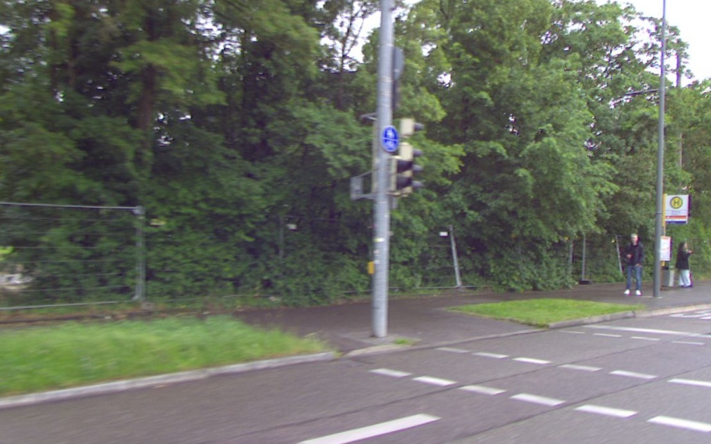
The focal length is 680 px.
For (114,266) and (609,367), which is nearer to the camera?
(609,367)

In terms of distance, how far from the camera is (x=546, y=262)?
24.1 metres

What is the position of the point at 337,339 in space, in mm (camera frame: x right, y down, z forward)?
(-299, 1815, 10903)

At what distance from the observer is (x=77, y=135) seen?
1268 cm

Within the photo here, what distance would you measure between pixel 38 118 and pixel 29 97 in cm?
41

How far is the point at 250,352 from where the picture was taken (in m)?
8.78

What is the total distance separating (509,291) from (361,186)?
10.1m

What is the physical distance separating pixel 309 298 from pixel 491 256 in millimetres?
8068

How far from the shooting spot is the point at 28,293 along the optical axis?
12.3 metres

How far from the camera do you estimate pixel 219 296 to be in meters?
14.3

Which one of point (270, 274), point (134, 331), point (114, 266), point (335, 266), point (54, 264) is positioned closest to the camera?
point (134, 331)

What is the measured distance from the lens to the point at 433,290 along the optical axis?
1958 centimetres

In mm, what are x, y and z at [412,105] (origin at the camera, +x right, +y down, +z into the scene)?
(1319, -2651, 16468)

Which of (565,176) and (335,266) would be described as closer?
(335,266)

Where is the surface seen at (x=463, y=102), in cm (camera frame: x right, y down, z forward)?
(326, -351, 2136)

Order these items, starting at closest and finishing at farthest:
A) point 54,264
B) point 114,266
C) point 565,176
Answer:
1. point 54,264
2. point 114,266
3. point 565,176

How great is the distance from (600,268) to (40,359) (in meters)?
24.5

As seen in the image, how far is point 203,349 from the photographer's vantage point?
8495mm

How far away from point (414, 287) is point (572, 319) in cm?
545

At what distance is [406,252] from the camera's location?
18849 millimetres

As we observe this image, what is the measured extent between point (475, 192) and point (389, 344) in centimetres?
1086

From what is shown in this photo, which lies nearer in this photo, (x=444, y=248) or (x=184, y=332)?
(x=184, y=332)

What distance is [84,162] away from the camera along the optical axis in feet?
47.1
